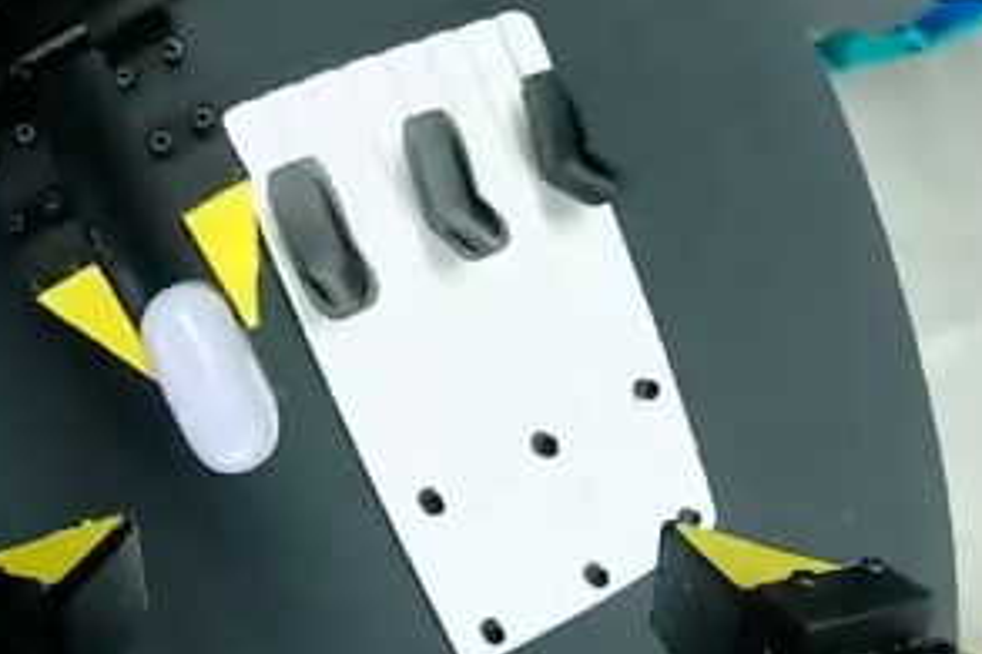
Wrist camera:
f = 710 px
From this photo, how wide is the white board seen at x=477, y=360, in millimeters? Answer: 161 mm
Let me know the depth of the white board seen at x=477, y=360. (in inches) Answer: 12.9 in
